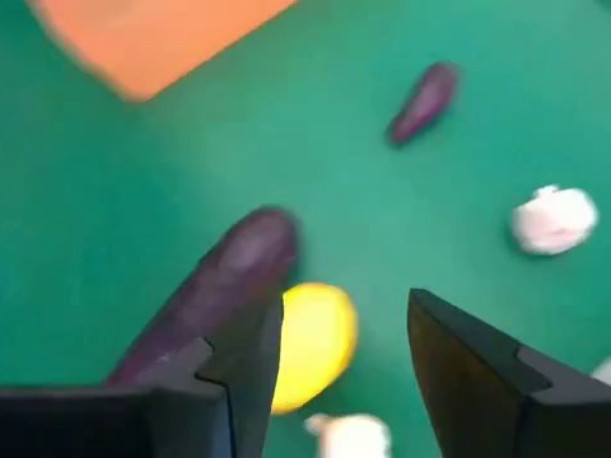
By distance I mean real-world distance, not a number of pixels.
Prompt: If I drew a straight line from the spot at column 385, row 305 to the spot at column 465, row 106, how long would it be?
Response: The real-world distance between the spot at column 385, row 305 and the spot at column 465, row 106 is approximately 13.6cm.

Prompt: Depth to the spot at column 208, row 293, please.
Response: Looking through the camera, the spot at column 208, row 293 is about 20.0cm away.

Prompt: The spot at column 385, row 305 or the spot at column 339, row 22: which one is farther away from the camera?
Response: Comparing the spot at column 385, row 305 with the spot at column 339, row 22, the object at greater depth is the spot at column 339, row 22.

Prompt: Camera distance of the spot at column 94, row 57?
Response: The depth of the spot at column 94, row 57 is 23.9cm.

Prompt: What depth would a depth sensor at the camera report for the spot at column 495, row 244?
Response: The spot at column 495, row 244 has a depth from the camera of 23.0cm.

